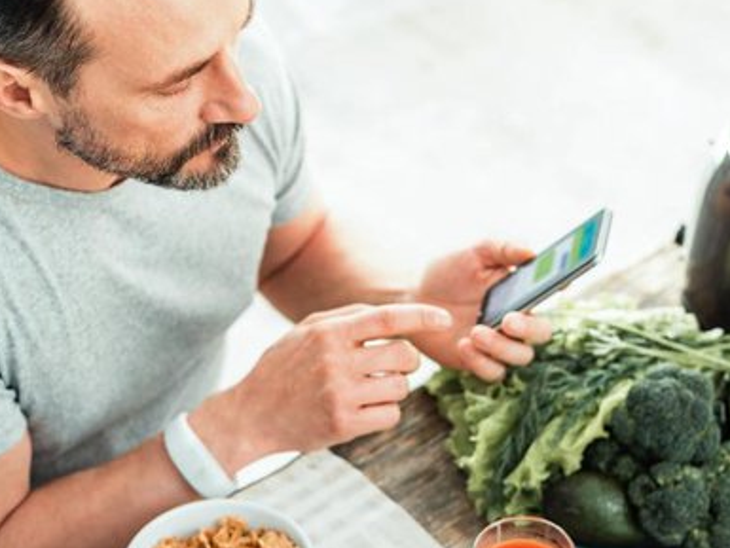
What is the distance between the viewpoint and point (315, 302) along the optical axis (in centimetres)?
177

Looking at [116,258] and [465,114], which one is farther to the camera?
[465,114]

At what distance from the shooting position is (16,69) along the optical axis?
51.7 inches

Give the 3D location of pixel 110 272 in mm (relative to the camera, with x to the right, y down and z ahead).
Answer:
(-267, -2, 1487)

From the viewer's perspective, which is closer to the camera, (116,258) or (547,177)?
(116,258)

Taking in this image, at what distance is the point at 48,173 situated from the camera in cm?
143

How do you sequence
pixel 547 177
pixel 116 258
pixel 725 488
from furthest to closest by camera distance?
pixel 547 177 → pixel 116 258 → pixel 725 488

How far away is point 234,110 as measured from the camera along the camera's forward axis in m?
1.37

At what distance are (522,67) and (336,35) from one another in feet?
1.74

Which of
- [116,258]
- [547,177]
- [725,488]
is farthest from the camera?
[547,177]

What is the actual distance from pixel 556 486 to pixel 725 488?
0.15m

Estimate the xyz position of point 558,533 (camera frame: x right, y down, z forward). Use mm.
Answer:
(159, 214, 1158)

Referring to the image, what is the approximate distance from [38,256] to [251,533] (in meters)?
0.37

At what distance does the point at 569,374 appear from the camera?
4.49 feet

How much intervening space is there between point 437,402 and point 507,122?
2.05 meters

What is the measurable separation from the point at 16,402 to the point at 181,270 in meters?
0.24

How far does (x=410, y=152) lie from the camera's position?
11.1ft

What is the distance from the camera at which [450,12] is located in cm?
389

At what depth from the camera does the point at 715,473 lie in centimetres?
127

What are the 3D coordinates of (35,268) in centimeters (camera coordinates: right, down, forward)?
(-33, -1, 142)

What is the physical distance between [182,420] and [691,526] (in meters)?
0.50

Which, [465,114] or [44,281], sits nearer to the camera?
[44,281]

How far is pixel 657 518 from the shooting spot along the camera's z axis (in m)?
1.26
